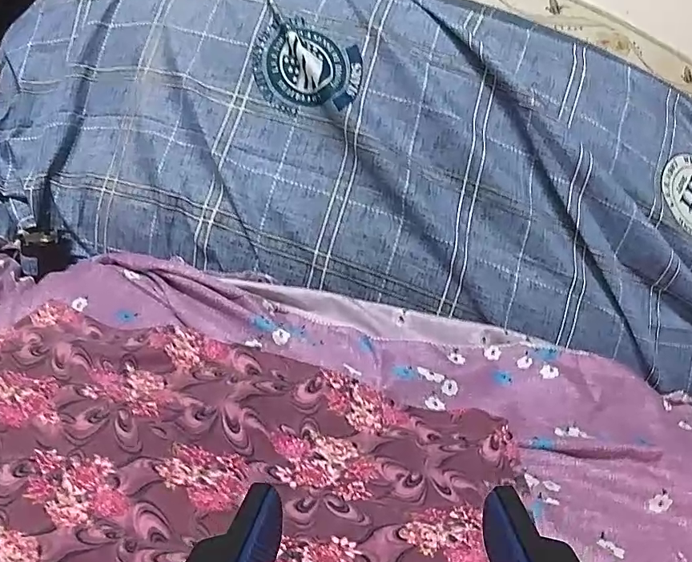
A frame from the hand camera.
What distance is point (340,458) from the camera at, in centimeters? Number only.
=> 32.1
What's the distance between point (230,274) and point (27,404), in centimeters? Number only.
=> 30.6
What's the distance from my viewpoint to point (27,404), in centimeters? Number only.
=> 27.5
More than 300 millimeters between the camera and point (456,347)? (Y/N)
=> Y.
